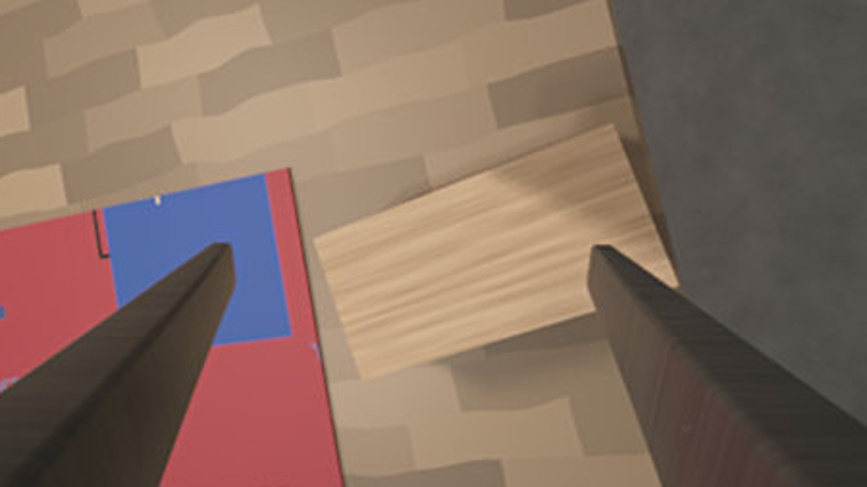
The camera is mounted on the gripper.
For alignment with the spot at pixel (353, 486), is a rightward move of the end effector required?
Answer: No.
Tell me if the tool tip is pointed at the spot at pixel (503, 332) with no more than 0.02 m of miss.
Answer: No.
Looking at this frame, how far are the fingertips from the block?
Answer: 0.060 m.
